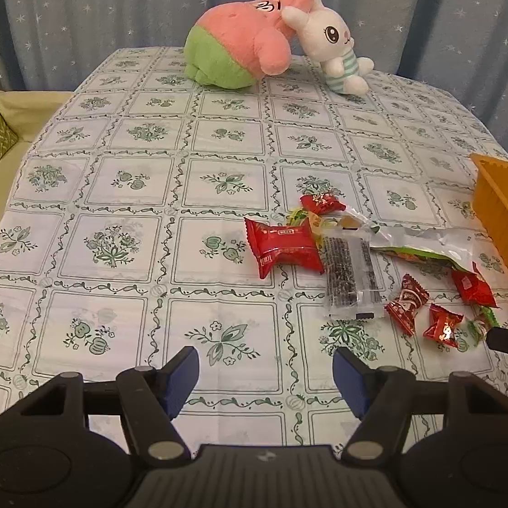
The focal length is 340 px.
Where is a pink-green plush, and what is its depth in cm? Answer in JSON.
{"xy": [239, 46], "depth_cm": 39.5}
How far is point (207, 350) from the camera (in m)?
0.239
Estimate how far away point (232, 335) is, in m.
0.249
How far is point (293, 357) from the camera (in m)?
0.246
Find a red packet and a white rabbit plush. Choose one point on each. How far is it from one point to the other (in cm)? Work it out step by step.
Red packet: pixel (282, 251), depth ≈ 26.7 cm
White rabbit plush: pixel (335, 51), depth ≈ 44.8 cm
Offset in the image plane ≈ 34.5 cm
Depth offset = 44.8 − 26.7 = 18.1 cm
Total distance = √(offset in the image plane² + depth offset²) = √(34.5² + 18.1²) = 39.0 cm
